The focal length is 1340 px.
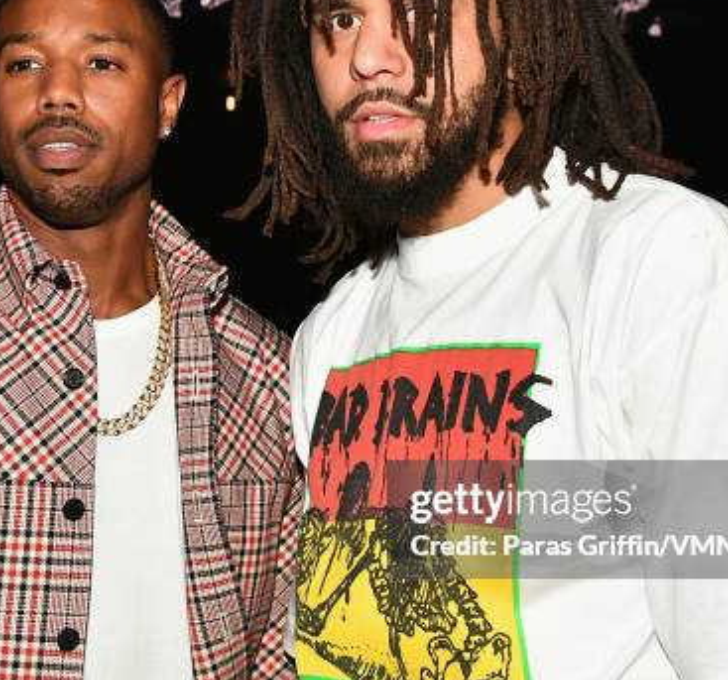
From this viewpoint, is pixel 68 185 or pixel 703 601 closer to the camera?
pixel 703 601

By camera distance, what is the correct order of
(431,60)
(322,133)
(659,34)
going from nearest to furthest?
(431,60) → (322,133) → (659,34)

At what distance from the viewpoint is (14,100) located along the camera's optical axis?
2.40m

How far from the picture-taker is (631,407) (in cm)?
162

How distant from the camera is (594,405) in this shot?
5.41ft

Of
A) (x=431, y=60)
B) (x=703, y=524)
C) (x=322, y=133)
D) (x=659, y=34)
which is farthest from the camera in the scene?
(x=659, y=34)

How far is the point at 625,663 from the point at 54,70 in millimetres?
1446

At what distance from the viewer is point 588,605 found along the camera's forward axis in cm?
165

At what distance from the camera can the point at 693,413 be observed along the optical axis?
1526mm

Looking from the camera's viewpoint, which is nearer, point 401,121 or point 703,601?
point 703,601

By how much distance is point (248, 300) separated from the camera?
10983 mm

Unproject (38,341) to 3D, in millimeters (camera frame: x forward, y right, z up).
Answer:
(2304, -566, -4)

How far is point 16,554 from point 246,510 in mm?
455

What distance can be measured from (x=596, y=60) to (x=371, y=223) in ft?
1.31

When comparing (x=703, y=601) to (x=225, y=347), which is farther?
(x=225, y=347)

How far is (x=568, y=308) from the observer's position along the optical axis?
171 cm

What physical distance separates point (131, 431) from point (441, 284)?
717mm

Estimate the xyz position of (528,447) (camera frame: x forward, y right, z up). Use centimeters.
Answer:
(168, 20, -13)

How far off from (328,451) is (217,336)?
0.60m

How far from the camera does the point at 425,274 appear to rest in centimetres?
198

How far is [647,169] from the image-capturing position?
6.23 feet

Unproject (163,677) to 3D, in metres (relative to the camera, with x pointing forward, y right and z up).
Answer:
(2.26, -0.34, -0.57)

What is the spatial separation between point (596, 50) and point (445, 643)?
867 millimetres
